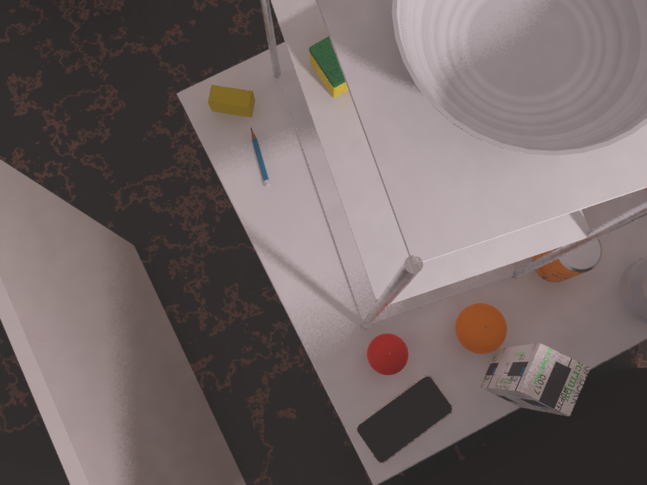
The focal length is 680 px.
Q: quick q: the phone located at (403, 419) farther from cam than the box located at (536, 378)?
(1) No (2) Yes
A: 2
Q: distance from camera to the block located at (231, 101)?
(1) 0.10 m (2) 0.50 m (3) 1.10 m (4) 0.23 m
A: 3
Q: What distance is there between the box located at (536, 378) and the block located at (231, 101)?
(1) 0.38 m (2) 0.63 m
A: 2
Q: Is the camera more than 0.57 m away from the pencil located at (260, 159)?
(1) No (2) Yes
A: 2
